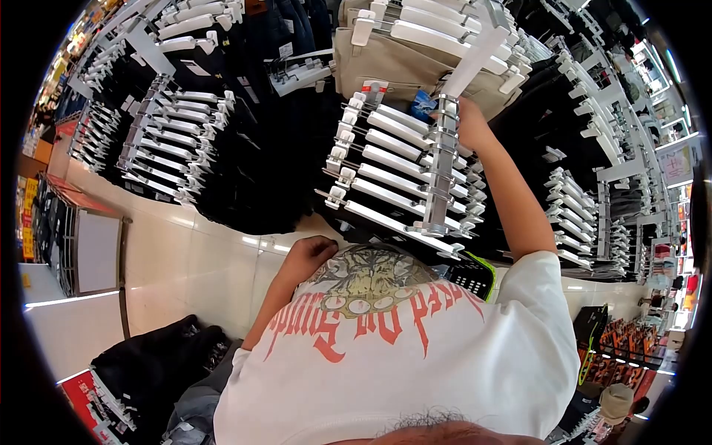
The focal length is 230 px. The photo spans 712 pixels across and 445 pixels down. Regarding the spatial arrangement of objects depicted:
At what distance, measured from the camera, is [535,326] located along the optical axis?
0.167 m

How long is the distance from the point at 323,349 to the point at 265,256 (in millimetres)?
1381

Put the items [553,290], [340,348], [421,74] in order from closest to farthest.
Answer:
[340,348]
[553,290]
[421,74]

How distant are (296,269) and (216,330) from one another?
1.534 meters

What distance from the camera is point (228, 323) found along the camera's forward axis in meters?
1.324

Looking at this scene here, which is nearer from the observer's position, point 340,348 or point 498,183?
point 340,348

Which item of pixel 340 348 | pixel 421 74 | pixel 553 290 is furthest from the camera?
pixel 421 74

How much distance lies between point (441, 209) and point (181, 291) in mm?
2189

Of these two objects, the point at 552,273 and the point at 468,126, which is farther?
the point at 468,126

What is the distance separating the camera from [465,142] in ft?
1.192

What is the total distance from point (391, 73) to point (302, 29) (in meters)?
0.366

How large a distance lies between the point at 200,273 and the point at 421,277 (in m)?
1.690

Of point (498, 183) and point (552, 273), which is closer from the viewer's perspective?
point (552, 273)

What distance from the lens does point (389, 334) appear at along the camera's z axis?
0.196m

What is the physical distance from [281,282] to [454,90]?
43.5cm

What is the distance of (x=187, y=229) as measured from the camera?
4.628 feet

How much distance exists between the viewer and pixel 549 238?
11.69 inches

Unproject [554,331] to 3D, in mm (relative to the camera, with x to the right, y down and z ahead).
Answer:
(209, 124, 154)

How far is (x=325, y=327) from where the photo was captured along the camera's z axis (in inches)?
8.71

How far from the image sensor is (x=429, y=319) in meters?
0.210

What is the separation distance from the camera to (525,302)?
20.7 cm

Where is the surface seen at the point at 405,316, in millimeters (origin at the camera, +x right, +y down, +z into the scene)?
(45, 105, 220)

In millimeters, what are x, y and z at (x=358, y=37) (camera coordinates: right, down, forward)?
(-6, -254, 246)
